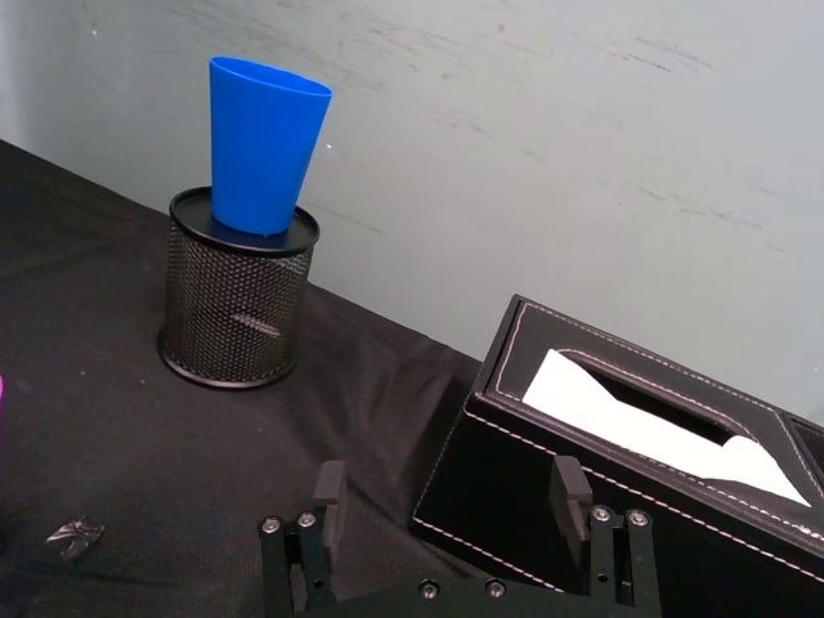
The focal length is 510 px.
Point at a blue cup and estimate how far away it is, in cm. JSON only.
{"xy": [267, 108], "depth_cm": 24.2}
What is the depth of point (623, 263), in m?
0.645
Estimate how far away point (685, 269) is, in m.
0.624
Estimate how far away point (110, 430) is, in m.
0.255
